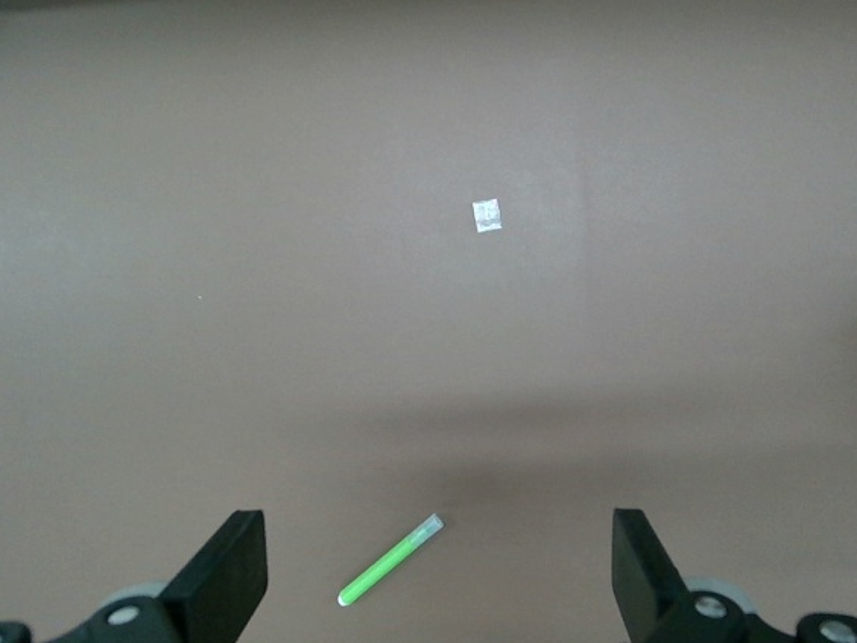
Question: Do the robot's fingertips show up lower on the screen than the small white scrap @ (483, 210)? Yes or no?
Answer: yes

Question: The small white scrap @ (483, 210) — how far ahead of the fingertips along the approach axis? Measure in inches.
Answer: 16.5

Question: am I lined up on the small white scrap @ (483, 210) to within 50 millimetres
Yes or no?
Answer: no

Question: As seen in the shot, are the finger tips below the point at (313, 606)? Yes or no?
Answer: no

